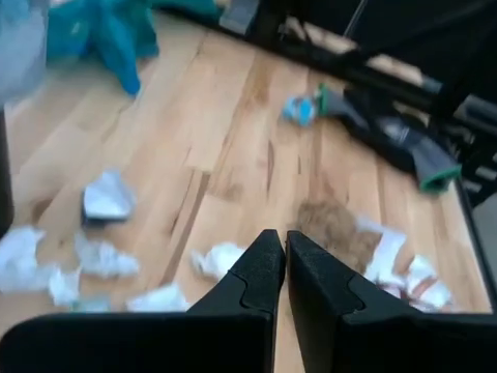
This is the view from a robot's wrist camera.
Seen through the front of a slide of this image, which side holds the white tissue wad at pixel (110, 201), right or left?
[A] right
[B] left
[B] left

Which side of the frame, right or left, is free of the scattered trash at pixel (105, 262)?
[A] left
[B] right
[B] right

